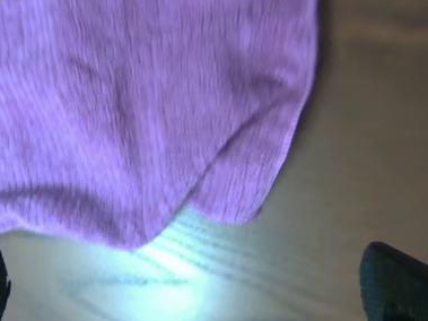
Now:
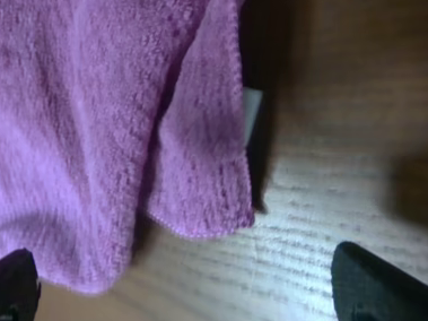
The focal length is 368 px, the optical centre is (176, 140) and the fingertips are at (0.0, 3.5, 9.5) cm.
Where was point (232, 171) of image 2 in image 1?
[261, 193]
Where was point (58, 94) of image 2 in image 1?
[126, 112]
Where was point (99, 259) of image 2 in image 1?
[146, 229]
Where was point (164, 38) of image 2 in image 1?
[242, 115]
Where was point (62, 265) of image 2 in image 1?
[103, 230]
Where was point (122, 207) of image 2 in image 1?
[179, 200]
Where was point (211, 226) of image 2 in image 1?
[237, 219]
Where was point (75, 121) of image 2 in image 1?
[137, 134]
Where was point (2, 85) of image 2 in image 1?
[77, 92]
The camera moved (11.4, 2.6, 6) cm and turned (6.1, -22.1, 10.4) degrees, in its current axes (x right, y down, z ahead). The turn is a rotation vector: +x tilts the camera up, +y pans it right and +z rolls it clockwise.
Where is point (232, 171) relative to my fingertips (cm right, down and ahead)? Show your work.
In image 1: (261, 193)
Lens distortion: small
Without the rotation = (261, 193) rotated by (-6.1, 22.1, -10.4) degrees = (453, 214)
Parallax in x = 453 - 232 = 221 px
Pixels from centre = 453 - 176 = 277 px
Depth = (focal length * move right - pixels from centre * move ahead) / parallax = (368 * 11.4 - 277 * 6) / 221 = (4195.2 - 1662) / 221 = 2533.2 / 221 = 11.5 cm
Right of the camera = (x - centre x) * depth / focal length = (232 - 176) * 11.5 / 368 = 1.8 cm
Down from the camera = (y - centre y) * depth / focal length = (171 - 140) * 11.5 / 368 = 1.0 cm
Offset = (right, down, depth) - fingertips = (1.8, 1.0, 11.5) - (0.0, 3.5, 9.5) = (1.8, -2.5, 2.0) cm
Between the fingers? no
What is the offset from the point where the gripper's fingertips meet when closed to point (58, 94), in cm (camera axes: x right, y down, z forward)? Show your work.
In image 1: (126, 112)
Lens distortion: small
Without the rotation = (126, 112) rotated by (-6.1, 22.1, -10.4) degrees = (269, 148)
Parallax in x = 269 - 58 = 211 px
Pixels from centre = 269 - 176 = 93 px
Depth = (focal length * move right - pixels from centre * move ahead) / parallax = (368 * 11.4 - 93 * 6) / 211 = (4195.2 - 558) / 211 = 3637.2 / 211 = 17.2 cm
Right of the camera = (x - centre x) * depth / focal length = (58 - 176) * 17.2 / 368 = -5.5 cm
Down from the camera = (y - centre y) * depth / focal length = (94 - 140) * 17.2 / 368 = -2.1 cm
Offset = (right, down, depth) - fingertips = (-5.5, -2.1, 17.2) - (0.0, 3.5, 9.5) = (-5.5, -5.6, 7.7) cm
Between the fingers? no
